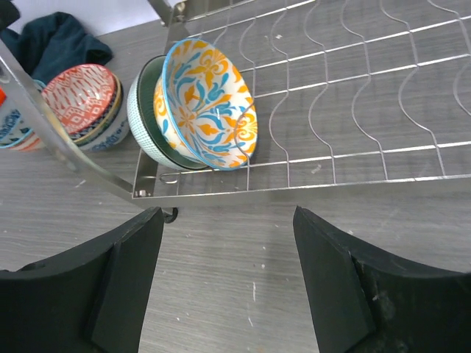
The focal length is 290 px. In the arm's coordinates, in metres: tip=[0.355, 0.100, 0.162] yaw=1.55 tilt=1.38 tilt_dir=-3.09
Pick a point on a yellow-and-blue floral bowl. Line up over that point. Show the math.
Yellow-and-blue floral bowl: at (202, 93)
Spot straight below the gripper: (288, 267)
Offset right in the image ≈ -0.055 m
Offset up in the image ≈ 0.163 m
Image right, in the arm's axes = (cos(yaw), sin(yaw)) = (cos(1.55), sin(1.55)) = (0.021, 1.000)
Image up, in the arm's axes = (-sin(yaw), cos(yaw)) = (-1.000, 0.021)
Move = offset right × image right + offset up × image up = -0.055 × (0.021, 1.000) + 0.163 × (-1.000, 0.021) = (-0.164, -0.052) m
New position = tip + move = (0.355, 0.100) + (-0.164, -0.052) = (0.191, 0.048) m
Length of the move = √((-0.164)² + (-0.052)²) = 0.172 m
Lined up before the move (within 0.02 m)? 0.172 ≥ 0.02, so no
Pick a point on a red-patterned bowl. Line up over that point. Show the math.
Red-patterned bowl: at (79, 95)
Spot straight below the gripper: (288, 267)
Offset right in the image ≈ -0.272 m
Offset up in the image ≈ 0.256 m
Image right, in the arm's axes = (cos(yaw), sin(yaw)) = (cos(1.55), sin(1.55)) = (0.021, 1.000)
Image up, in the arm's axes = (-sin(yaw), cos(yaw)) = (-1.000, 0.021)
Move = offset right × image right + offset up × image up = -0.272 × (0.021, 1.000) + 0.256 × (-1.000, 0.021) = (-0.262, -0.267) m
New position = tip + move = (0.355, 0.100) + (-0.262, -0.267) = (0.093, -0.167) m
Length of the move = √((-0.262)² + (-0.267)²) = 0.374 m
Lined up before the move (within 0.02 m)? 0.374 ≥ 0.02, so no
